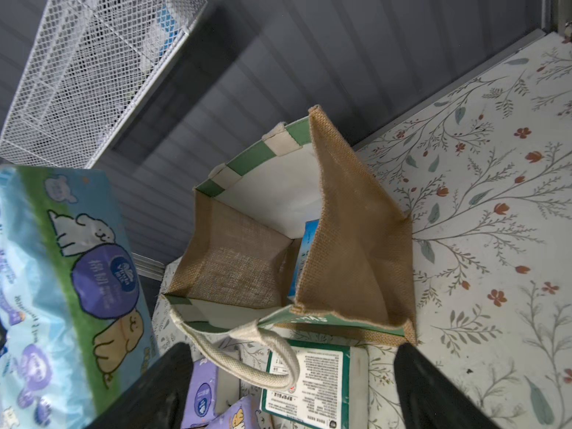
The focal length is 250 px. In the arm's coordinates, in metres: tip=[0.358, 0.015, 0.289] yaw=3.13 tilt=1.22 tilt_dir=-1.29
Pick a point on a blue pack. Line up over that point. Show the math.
Blue pack: pixel (45, 267)
Spot straight below the gripper: (455, 398)
Offset right in the picture ≈ -0.101 m
Offset up in the picture ≈ 0.038 m
Picture right, in the arm's axes = (cos(yaw), sin(yaw)) = (cos(3.13), sin(3.13)) = (-1.000, 0.012)
Picture up, in the arm's axes = (-sin(yaw), cos(yaw)) = (-0.012, -1.000)
Move = offset right × picture right + offset up × picture up = -0.101 × (-1.000, 0.012) + 0.038 × (-0.012, -1.000) = (0.101, -0.039) m
Target = tip + move = (0.358, 0.015) + (0.101, -0.039) = (0.459, -0.024) m
Length of the move = √(0.101² + (-0.039)²) = 0.108 m
Lined up already (within 0.02 m)? 0.108 ≥ 0.02, so no
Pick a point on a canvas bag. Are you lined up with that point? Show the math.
Canvas bag: pixel (299, 178)
Spot straight below the gripper: (455, 398)
Offset right in the picture ≈ -0.078 m
Offset up in the picture ≈ 0.224 m
Picture right, in the arm's axes = (cos(yaw), sin(yaw)) = (cos(3.13), sin(3.13)) = (-1.000, 0.012)
Picture up, in the arm's axes = (-sin(yaw), cos(yaw)) = (-0.012, -1.000)
Move = offset right × picture right + offset up × picture up = -0.078 × (-1.000, 0.012) + 0.224 × (-0.012, -1.000) = (0.075, -0.225) m
Target = tip + move = (0.358, 0.015) + (0.075, -0.225) = (0.433, -0.210) m
Length of the move = √(0.075² + (-0.225)²) = 0.237 m
Lined up (within 0.02 m)? 0.237 ≥ 0.02, so no
